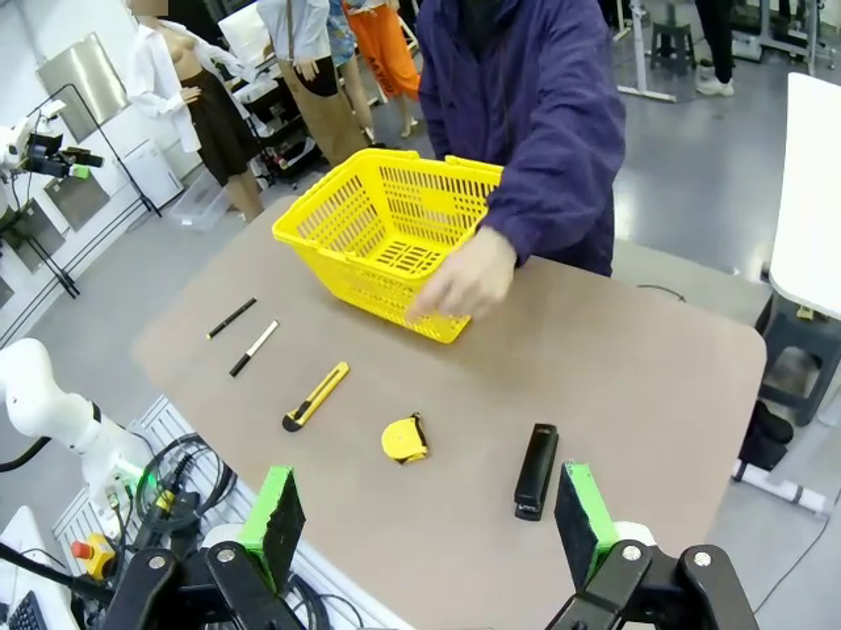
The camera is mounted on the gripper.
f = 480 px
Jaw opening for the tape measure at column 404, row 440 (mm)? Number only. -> 58
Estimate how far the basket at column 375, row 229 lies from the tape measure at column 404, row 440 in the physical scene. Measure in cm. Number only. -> 45.9
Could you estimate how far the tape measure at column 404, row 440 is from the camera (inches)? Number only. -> 25.0
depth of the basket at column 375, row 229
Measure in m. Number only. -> 0.926
